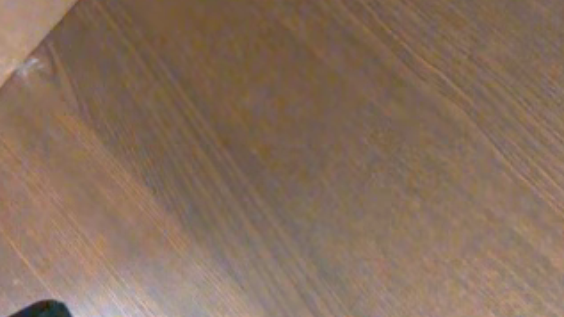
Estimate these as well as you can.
The point at (283,22) — depth?
38.8 cm.
i need the depth for the point at (326,56)
37.7 cm.
For the log: distance between the point at (504,73) and the point at (326,56)?
11.5 cm.
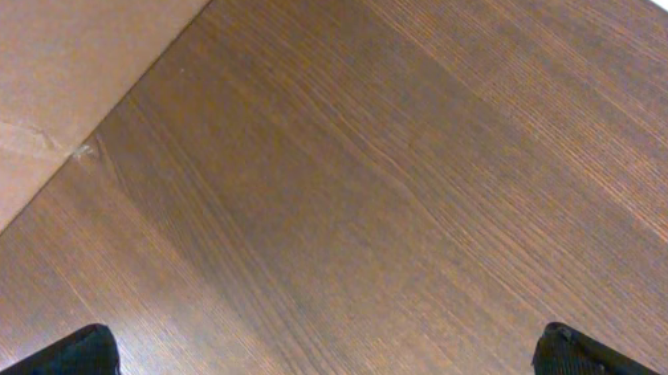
The point at (80,85) — depth?
37.2 cm.
i need the depth for the point at (574,256)
33.3 cm.
For the log: distance between the point at (157,225) and the point at (574,256)?
35.6 cm.
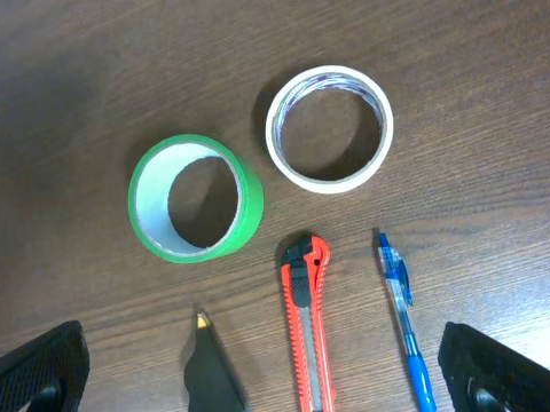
The point at (44,111) — depth?
34.2 cm.
i need the depth for the point at (26,235)
33.8 cm.
For the log: distance between the point at (196,391) and the point at (438,133)?
26.7 cm.
